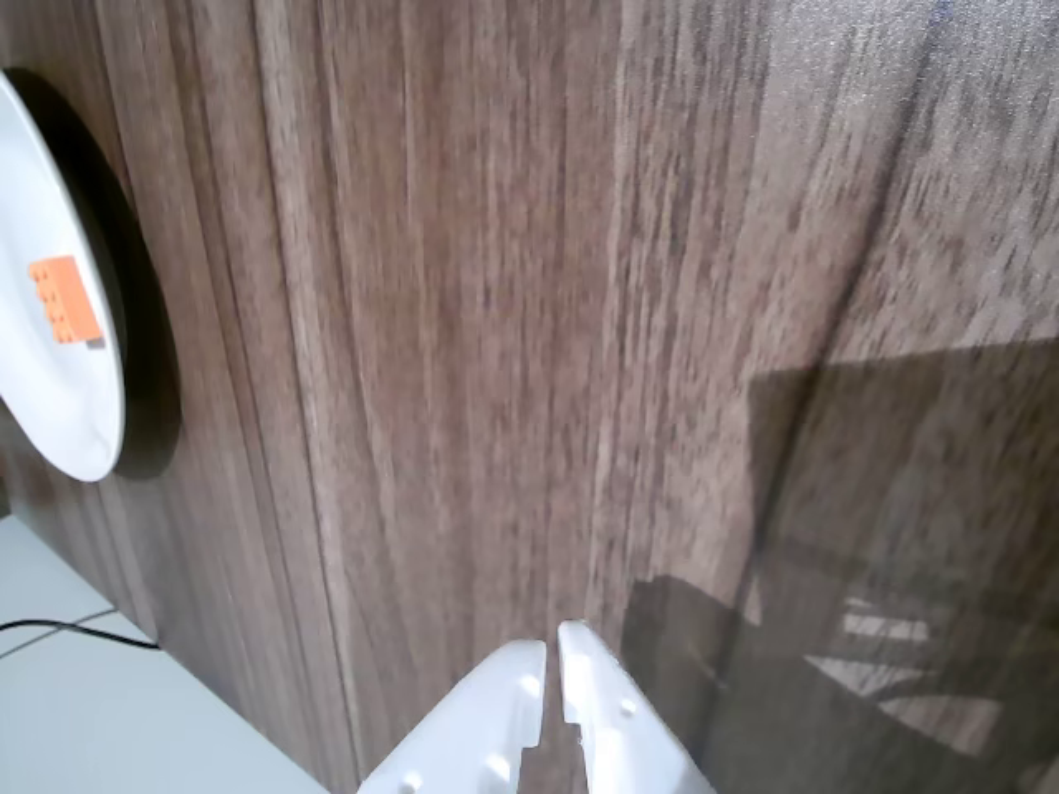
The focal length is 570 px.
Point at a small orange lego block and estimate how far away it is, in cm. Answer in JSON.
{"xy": [65, 301], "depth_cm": 24.0}
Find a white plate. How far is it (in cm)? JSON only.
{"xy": [85, 422], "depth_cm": 28.8}
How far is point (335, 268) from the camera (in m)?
0.164
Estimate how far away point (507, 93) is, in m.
0.117
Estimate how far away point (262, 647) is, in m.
0.284
